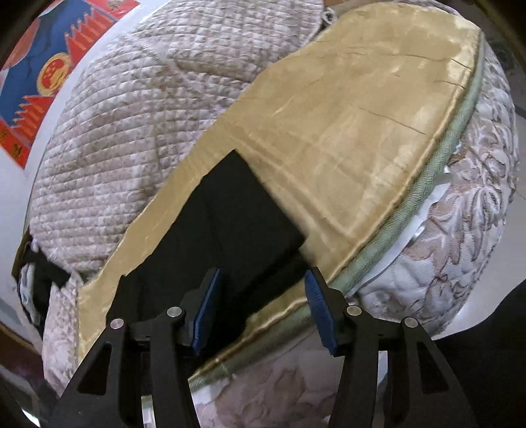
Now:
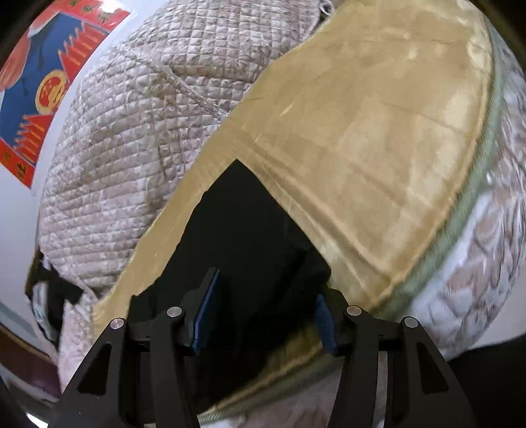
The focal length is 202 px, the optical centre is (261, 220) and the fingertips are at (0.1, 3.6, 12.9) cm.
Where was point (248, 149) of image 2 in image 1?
[242, 143]
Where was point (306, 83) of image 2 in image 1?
[300, 87]
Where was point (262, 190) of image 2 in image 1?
[254, 175]
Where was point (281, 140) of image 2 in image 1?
[272, 136]
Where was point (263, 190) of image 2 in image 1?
[254, 175]
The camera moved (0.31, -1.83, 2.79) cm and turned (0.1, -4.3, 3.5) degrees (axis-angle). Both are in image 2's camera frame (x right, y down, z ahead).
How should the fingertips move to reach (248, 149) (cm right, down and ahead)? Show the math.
In image 1: (242, 143)
Lens distortion: small
With the camera's turn undone = (242, 143) rotated by (-0.1, 4.3, -3.5) degrees = (253, 145)
Parallax in x = 253 - 248 = 5 px, too small to triangulate
Depth by eye ~ 25.4 cm
Right of the camera ~ -1.7 cm
Down from the camera ~ -9.3 cm
From the fingertips = (right, down, depth) - fingertips = (-1.7, -9.3, 25.4) - (0.1, 3.6, 12.9) = (-1.8, -12.9, 12.5) cm
Between the fingers? no
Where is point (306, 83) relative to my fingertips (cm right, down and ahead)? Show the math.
In image 1: (300, 87)
Lens distortion: too large to triangulate
Depth by eye ~ 23.0 cm
Right of the camera ~ 6.3 cm
Down from the camera ~ -19.0 cm
From the fingertips = (right, down, depth) - fingertips = (6.3, -19.0, 23.0) - (0.1, 3.6, 12.9) = (6.2, -22.6, 10.1) cm
Between the fingers? no
